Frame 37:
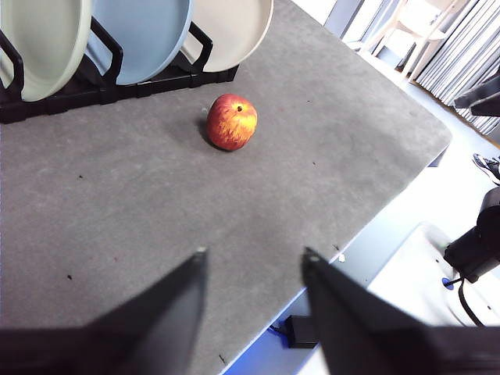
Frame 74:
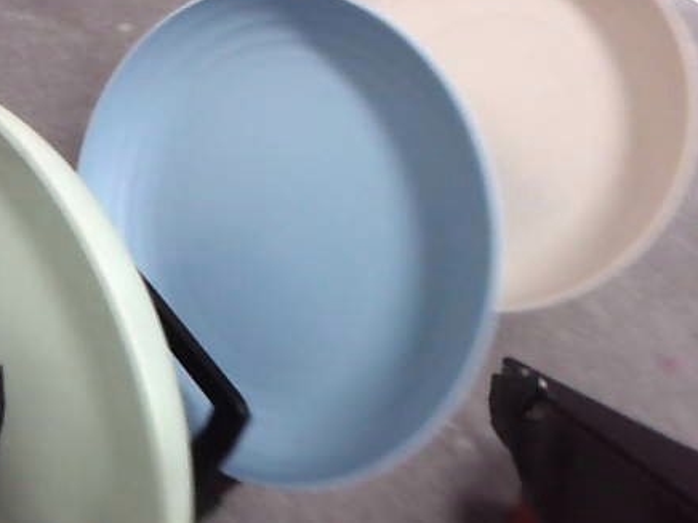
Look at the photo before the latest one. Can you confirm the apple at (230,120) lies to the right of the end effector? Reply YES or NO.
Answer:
NO
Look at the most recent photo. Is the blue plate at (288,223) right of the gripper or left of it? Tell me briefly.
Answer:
I'm going with right.
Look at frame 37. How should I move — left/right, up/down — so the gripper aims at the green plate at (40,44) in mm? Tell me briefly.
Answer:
Shift it 253 mm left and 84 mm up.
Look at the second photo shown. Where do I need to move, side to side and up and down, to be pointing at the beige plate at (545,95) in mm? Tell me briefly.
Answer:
That's 157 mm right and 8 mm up.
